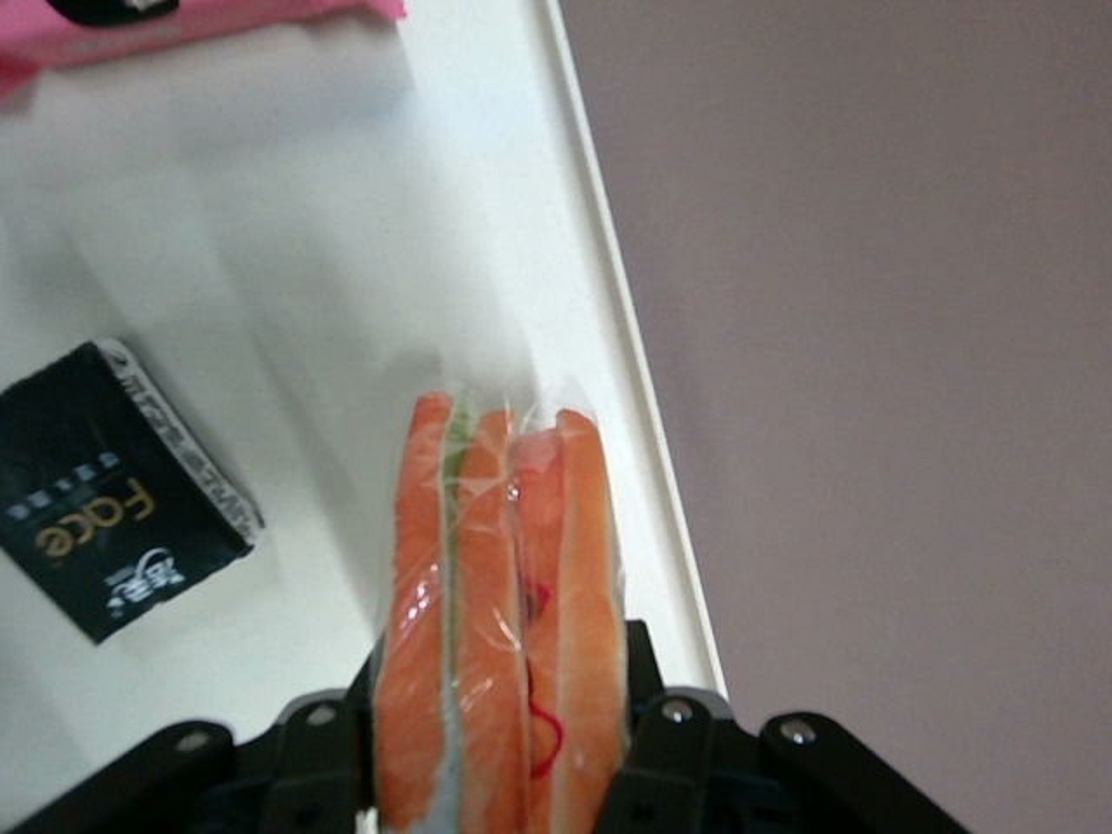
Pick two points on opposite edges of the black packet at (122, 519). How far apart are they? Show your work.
True size: about 7.1 cm
Opposite edges: (12, 386), (183, 591)
Size in the image = sqrt((183 - 12)^2 + (591 - 386)^2) = 267 px
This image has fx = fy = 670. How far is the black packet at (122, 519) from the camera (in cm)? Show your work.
Distance from the camera = focal length * true size / size in the image = 670 * 7.1 / 267 = 17.8 cm
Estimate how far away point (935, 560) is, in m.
0.275
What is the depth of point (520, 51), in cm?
20.6
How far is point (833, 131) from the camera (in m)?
0.232
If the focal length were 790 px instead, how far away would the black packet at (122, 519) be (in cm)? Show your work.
Distance from the camera = focal length * true size / size in the image = 790 * 7.1 / 267 = 21.0 cm
